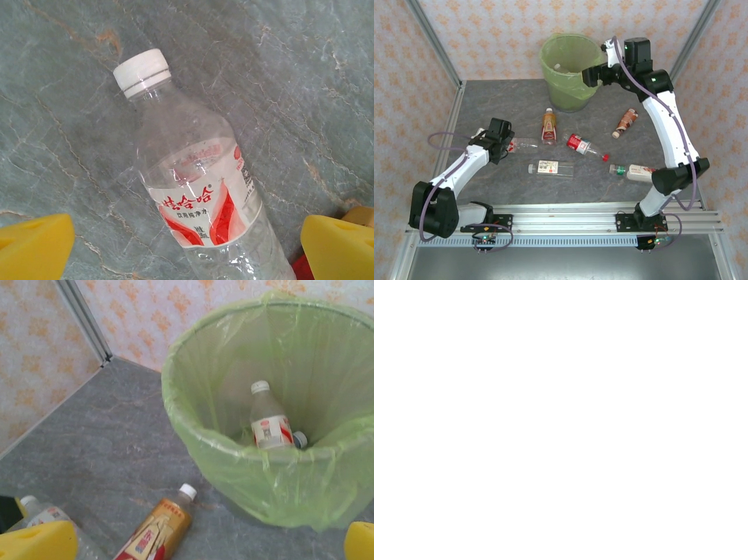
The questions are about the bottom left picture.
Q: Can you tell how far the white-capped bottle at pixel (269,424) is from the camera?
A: about 444 millimeters
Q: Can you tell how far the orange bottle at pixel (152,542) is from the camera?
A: about 421 millimeters
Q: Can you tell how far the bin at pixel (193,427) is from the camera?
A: about 265 millimeters
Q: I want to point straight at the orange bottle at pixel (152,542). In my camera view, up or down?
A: down
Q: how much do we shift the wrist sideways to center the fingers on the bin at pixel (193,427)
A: left: 16 millimeters
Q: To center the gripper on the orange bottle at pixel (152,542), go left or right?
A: left
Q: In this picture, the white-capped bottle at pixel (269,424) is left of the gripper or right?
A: right
